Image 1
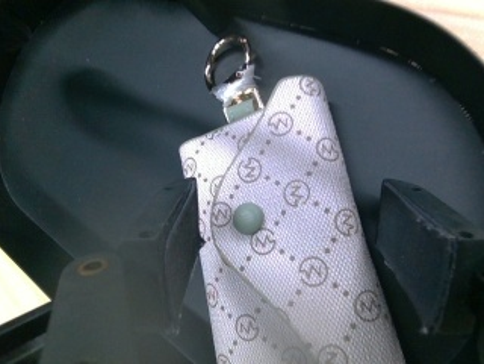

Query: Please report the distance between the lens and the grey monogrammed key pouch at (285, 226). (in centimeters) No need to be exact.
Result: About 10cm
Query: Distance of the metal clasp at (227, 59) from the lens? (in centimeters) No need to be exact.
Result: About 16cm
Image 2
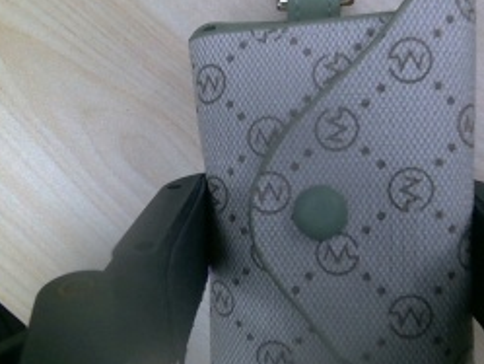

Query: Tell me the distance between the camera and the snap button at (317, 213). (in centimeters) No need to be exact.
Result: About 8cm
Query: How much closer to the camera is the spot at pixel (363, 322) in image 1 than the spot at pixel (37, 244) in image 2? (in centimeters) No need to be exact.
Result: 5cm
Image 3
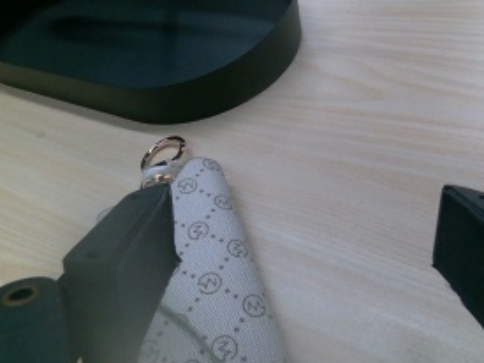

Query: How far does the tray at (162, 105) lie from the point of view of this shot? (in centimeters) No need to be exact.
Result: About 23cm
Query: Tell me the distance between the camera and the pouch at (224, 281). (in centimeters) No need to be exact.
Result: About 14cm
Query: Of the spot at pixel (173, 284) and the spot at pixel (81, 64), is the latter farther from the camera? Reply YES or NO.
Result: YES
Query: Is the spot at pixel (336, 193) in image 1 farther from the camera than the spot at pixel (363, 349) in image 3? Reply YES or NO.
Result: NO
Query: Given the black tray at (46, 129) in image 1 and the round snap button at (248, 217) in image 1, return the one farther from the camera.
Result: The black tray
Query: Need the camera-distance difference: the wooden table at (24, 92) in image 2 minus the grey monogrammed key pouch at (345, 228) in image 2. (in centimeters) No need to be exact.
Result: About 6cm
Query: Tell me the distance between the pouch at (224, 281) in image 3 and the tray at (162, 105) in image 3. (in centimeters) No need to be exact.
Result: About 12cm
